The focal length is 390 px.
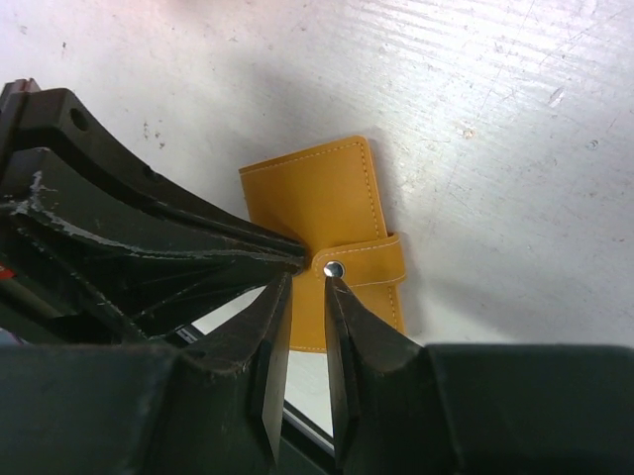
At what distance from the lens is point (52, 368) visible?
0.032 meters

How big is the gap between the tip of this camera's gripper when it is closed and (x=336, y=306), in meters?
0.041

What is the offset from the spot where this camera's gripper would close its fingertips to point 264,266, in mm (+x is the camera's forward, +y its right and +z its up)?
(30, -20, 5)

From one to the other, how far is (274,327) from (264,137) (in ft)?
0.455

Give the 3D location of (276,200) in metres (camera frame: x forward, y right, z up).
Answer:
(0.196, -0.019, 0.018)

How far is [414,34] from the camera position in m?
0.159

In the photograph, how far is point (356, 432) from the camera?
2.48 inches

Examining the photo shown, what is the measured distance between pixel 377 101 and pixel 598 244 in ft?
0.344

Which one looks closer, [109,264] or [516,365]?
[516,365]

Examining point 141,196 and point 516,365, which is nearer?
point 516,365

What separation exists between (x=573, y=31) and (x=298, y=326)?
0.171 m

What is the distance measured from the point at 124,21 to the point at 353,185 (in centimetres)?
18.8

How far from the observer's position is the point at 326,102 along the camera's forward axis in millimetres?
186

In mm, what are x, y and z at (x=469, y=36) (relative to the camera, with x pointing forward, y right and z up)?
(149, 60, 77)

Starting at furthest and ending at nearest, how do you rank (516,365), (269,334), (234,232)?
(234,232)
(269,334)
(516,365)

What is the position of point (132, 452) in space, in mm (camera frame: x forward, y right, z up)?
(28, -13, -16)

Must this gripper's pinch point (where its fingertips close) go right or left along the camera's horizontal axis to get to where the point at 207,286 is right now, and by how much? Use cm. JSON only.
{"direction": "left", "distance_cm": 4.7}

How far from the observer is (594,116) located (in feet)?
0.445

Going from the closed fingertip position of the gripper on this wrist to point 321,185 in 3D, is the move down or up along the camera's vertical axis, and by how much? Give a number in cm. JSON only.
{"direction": "up", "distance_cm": 4.2}

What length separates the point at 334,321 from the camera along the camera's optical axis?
100 mm

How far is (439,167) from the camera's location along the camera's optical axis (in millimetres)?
167

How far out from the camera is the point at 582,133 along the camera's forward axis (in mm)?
139

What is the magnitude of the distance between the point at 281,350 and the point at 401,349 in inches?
1.59

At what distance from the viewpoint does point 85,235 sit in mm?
116

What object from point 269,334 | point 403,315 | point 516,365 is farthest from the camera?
point 403,315

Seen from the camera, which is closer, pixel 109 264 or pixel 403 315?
pixel 109 264

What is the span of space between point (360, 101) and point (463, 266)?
0.088m
